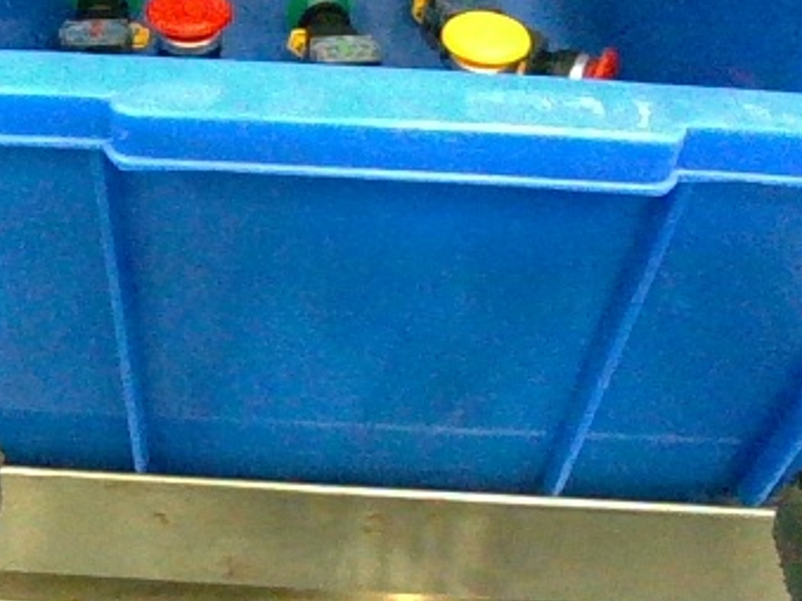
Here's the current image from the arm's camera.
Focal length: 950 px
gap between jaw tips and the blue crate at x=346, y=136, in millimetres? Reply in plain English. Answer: roughly 101 mm
